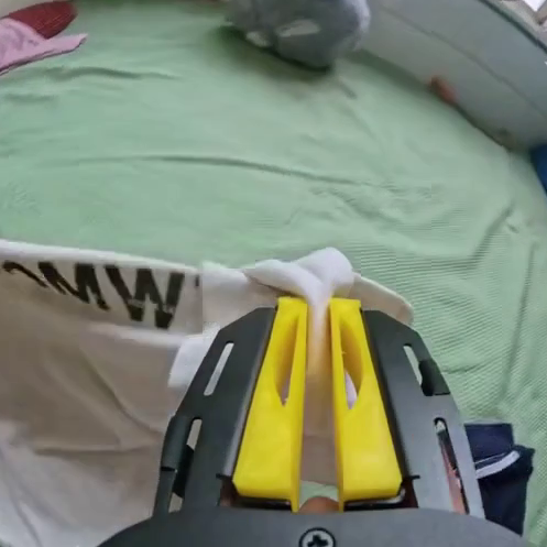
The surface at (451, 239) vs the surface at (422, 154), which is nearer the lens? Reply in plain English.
It looks like the surface at (451, 239) is nearer.
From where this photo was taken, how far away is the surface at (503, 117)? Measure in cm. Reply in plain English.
It's about 96.2 centimeters away.
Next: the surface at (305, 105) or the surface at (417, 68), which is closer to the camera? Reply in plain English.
It looks like the surface at (305, 105) is nearer.
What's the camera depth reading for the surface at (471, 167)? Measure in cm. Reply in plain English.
Approximately 72.9 centimeters.
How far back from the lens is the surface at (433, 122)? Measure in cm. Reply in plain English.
Depth: 81.5 centimeters.
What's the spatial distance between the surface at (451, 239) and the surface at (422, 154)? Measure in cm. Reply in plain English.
approx 28.0 centimeters
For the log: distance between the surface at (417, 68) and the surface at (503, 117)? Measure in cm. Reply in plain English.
approx 41.7 centimeters
